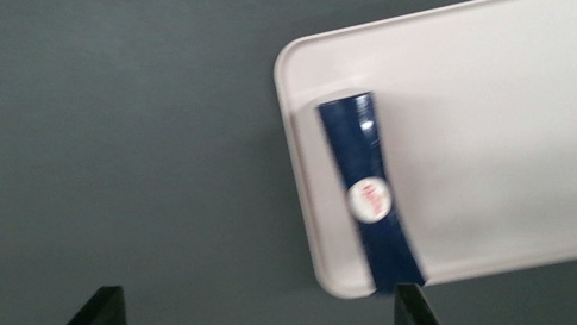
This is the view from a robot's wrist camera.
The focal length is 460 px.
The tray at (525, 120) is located 14.0in from the end effector's fingertips.
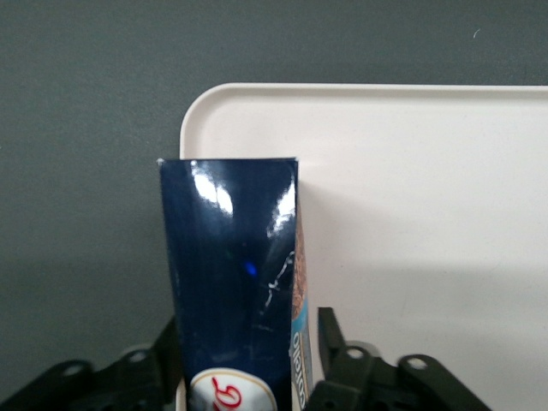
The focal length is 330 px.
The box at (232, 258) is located 2.2in from the end effector's fingertips.
